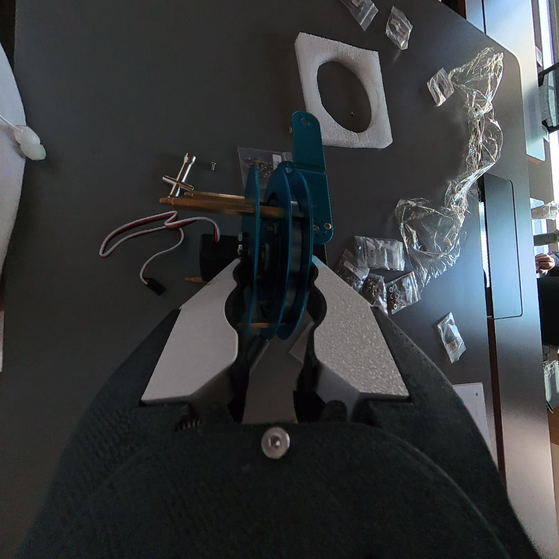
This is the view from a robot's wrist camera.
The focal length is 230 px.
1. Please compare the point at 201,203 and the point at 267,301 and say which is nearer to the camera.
the point at 201,203
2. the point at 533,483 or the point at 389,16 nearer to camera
the point at 389,16
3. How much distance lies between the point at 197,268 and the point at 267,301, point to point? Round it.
4 inches
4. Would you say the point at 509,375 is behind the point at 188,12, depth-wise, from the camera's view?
yes
